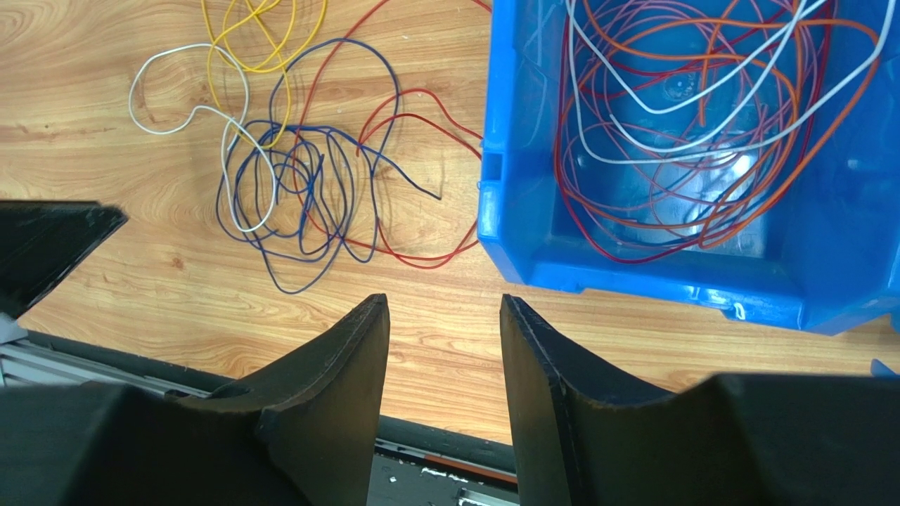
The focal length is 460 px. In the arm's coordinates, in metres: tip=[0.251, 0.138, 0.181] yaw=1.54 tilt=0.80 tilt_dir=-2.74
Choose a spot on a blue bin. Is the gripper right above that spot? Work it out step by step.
Blue bin: at (801, 275)
Going straight down, the gripper lands at: (509, 261)
Error right in the image ~ 0.130 m
Error up in the image ~ -0.006 m
Image right, in the arm's axes = (cos(yaw), sin(yaw)) = (cos(1.54), sin(1.54)) = (0.031, 1.000)
Image up, in the arm's axes = (-sin(yaw), cos(yaw)) = (-1.000, 0.031)
Move = error right * image right + error up * image up = 0.130 * (0.031, 1.000) + (-0.006) * (-1.000, 0.031) = (0.010, 0.130) m
Target = tip + move = (0.251, 0.138) + (0.010, 0.130) = (0.261, 0.268) m
Distance to move = sqrt(0.010**2 + 0.130**2) = 0.130 m
Lined up (within 0.02 m)? 0.130 >= 0.02, so no
